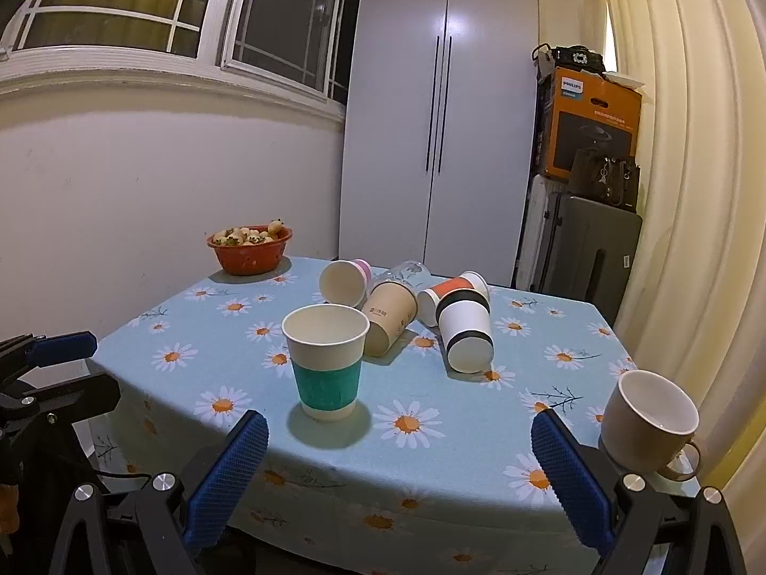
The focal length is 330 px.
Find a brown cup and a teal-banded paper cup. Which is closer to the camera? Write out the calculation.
Brown cup: at (390, 307), depth: about 39.4 cm
Teal-banded paper cup: at (331, 389), depth: about 26.9 cm
Depths: 26.9 < 39.4
Answer: teal-banded paper cup
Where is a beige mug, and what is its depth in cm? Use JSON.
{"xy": [649, 423], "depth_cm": 20.1}
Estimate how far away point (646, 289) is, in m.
0.99
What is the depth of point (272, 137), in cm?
104.6
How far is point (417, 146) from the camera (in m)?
1.54
